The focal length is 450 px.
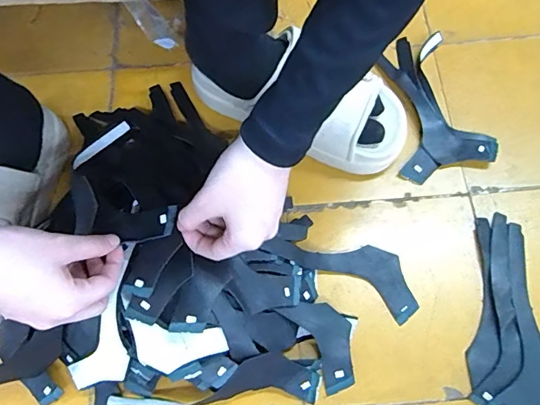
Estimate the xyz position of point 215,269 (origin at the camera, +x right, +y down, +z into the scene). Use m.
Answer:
(-0.047, 0.058, 0.392)

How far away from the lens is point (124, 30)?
0.577 m

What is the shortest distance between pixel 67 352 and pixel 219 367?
0.146m

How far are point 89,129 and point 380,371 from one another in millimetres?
408

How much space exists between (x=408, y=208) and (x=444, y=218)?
1.52 inches

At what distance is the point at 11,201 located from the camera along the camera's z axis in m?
0.421

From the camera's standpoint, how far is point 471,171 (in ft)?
1.614

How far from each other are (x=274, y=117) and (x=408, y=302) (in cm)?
25.1

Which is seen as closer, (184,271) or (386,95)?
(184,271)

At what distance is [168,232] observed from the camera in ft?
1.271

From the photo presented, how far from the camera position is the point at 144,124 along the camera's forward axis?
50.6 cm

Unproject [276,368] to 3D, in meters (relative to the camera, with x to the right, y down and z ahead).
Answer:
(0.006, 0.150, 0.405)

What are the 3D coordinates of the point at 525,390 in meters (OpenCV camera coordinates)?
(0.234, 0.172, 0.411)

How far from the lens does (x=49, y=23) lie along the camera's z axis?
58.8 centimetres

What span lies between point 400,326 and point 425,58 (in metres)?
0.319

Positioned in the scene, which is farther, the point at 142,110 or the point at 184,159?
the point at 142,110

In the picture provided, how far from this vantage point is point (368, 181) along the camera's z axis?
1.625 feet

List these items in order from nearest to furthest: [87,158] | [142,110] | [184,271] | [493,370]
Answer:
1. [184,271]
2. [493,370]
3. [87,158]
4. [142,110]

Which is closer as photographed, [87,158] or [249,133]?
[249,133]

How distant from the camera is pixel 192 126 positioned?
0.510 m

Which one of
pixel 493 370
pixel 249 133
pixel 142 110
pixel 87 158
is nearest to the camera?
pixel 249 133

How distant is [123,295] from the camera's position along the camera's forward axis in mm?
392

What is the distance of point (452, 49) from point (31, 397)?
592 millimetres
